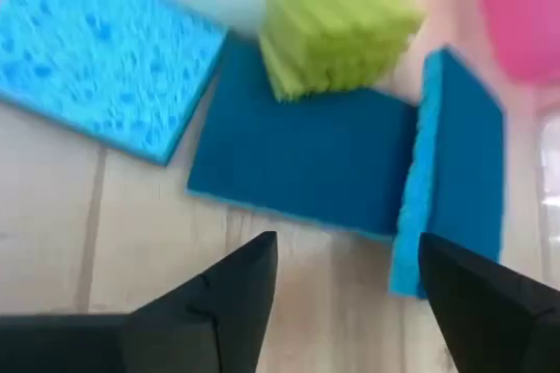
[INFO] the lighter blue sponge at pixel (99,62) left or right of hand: left
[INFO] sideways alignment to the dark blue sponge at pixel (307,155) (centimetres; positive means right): -1.4
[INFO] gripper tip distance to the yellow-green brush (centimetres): 7.6
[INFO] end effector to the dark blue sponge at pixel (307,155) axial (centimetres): 4.4
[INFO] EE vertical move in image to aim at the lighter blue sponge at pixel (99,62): up
